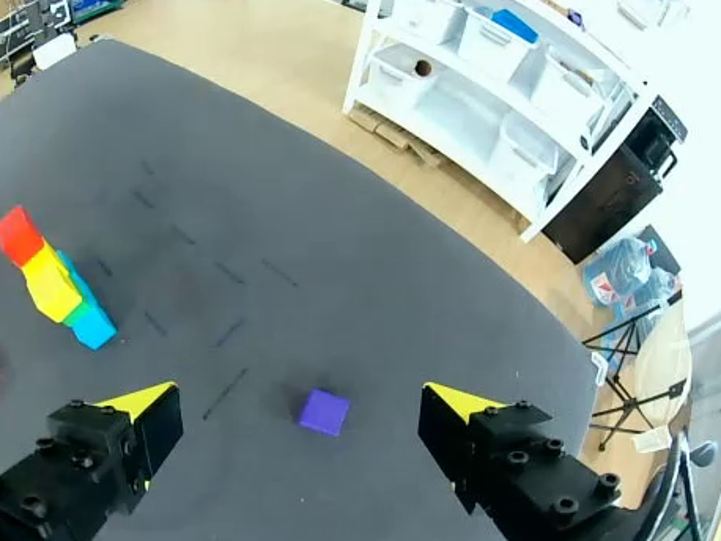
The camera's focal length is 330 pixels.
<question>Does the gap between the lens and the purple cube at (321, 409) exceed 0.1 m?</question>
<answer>yes</answer>
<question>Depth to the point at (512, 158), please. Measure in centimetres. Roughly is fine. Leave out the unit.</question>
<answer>129</answer>
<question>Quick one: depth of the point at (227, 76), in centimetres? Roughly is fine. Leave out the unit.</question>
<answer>155</answer>
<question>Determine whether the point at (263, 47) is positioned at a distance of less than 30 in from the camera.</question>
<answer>no</answer>
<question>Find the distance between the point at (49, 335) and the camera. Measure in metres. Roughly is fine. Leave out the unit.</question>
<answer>0.21</answer>
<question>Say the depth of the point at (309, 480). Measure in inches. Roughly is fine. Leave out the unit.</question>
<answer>9</answer>
